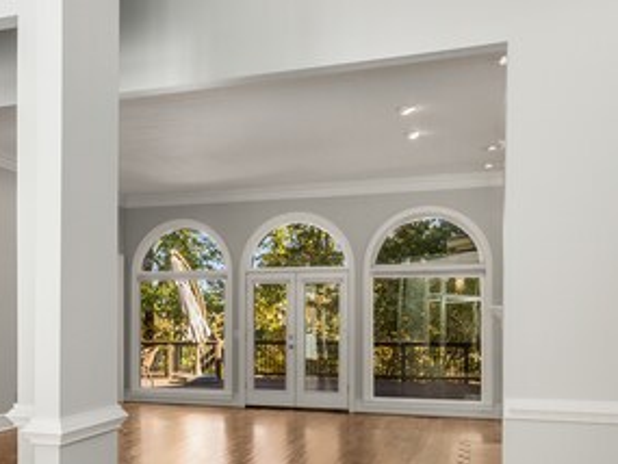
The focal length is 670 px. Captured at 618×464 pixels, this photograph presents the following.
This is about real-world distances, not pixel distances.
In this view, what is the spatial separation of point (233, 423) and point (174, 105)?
3.82 m

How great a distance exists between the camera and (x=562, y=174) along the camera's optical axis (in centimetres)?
344

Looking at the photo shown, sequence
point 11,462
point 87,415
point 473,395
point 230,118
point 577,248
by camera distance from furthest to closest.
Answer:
point 473,395
point 230,118
point 11,462
point 577,248
point 87,415

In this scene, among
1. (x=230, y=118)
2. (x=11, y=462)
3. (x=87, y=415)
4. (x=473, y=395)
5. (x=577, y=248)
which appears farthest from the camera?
(x=473, y=395)

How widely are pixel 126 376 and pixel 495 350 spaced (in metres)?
5.22

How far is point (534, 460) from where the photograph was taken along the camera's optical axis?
10.9 ft

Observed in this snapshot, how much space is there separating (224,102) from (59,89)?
10.4 feet

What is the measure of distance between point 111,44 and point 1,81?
5.15ft

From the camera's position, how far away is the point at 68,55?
2655 mm

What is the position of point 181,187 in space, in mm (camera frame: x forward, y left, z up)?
(9264, 1813, 604)

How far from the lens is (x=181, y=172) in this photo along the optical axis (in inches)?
326

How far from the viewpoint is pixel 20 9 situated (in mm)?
3174

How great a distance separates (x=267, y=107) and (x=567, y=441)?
3.69m

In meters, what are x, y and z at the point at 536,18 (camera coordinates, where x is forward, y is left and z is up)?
(3.53, -1.08, 1.01)

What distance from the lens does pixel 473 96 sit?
227 inches

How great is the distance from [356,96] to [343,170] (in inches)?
108

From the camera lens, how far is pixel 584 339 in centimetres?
334

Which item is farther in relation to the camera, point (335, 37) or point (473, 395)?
point (473, 395)

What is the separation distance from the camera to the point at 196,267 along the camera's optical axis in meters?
9.66

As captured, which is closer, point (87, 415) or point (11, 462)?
point (87, 415)

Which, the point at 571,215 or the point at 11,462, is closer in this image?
the point at 571,215

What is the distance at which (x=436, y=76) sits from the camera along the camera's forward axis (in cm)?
528

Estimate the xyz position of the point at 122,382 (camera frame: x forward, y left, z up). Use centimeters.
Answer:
(965, 284, -228)
